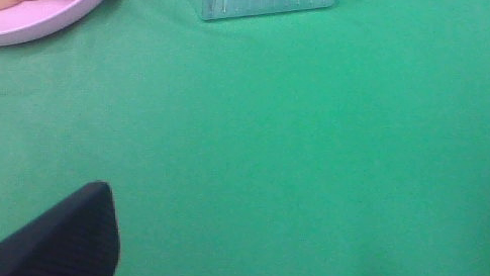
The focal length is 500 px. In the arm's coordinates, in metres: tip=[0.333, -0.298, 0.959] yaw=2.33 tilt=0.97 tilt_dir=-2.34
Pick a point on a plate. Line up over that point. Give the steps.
Plate: pixel (32, 19)
Going straight down, the gripper lands: below the image
Gap right in the image ≈ -0.239 m
Gap up in the image ≈ 0.258 m
Image right, in the arm's axes = (cos(yaw), sin(yaw)) = (cos(2.33), sin(2.33)) = (-0.688, 0.725)
Image up, in the arm's axes = (-sin(yaw), cos(yaw)) = (-0.725, -0.688)
Move = gap right · image right + gap up · image up = -0.239 · (-0.688, 0.725) + 0.258 · (-0.725, -0.688) = (-0.023, -0.351) m
Target = tip + move = (0.333, -0.298) + (-0.023, -0.351) = (0.310, -0.649) m
Distance to move = √((-0.023)² + (-0.351)²) = 0.352 m
Lined up already (within 0.02 m)? 0.352 ≥ 0.02, so no
